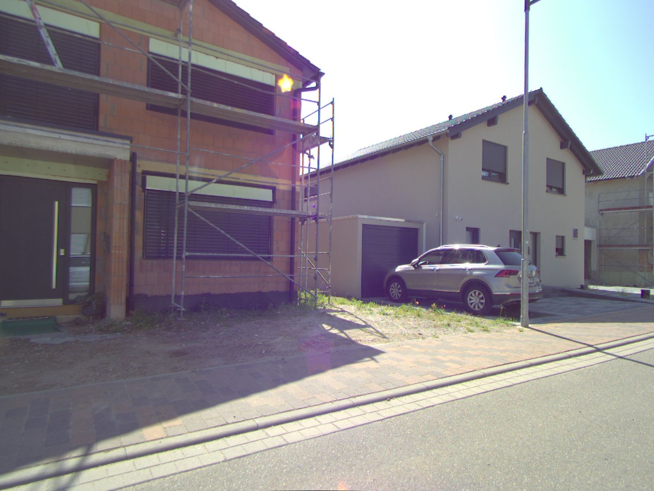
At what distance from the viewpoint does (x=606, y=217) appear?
78.6 ft

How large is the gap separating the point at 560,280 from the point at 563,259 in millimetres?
944

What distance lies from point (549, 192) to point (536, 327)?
1170 centimetres

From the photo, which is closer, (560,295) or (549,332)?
(549,332)

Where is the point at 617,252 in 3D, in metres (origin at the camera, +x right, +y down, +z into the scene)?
(17.61, 0.38, 23.46)

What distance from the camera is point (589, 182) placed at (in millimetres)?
24717

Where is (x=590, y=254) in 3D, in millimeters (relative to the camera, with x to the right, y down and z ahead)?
(16606, 525, 24275)

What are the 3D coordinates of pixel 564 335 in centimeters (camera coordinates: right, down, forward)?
(430, 151, 696)

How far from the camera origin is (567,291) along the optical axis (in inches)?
580

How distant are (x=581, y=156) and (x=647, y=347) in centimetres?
1462

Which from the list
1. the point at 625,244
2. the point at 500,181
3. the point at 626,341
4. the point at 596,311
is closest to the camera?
the point at 626,341

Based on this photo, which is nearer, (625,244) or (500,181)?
(500,181)

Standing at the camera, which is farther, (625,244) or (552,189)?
(625,244)

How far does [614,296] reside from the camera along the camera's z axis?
13566 millimetres

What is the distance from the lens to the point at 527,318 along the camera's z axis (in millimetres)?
8694

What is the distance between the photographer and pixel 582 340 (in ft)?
21.9

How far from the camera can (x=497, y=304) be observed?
11084mm

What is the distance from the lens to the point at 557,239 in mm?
17697

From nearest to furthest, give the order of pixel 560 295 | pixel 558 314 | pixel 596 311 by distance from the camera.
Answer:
pixel 558 314 → pixel 596 311 → pixel 560 295

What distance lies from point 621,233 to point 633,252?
4.41 ft

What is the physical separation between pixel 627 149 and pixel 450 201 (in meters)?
19.8

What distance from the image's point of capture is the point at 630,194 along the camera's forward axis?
23010mm

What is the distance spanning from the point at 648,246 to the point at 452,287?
18262 mm
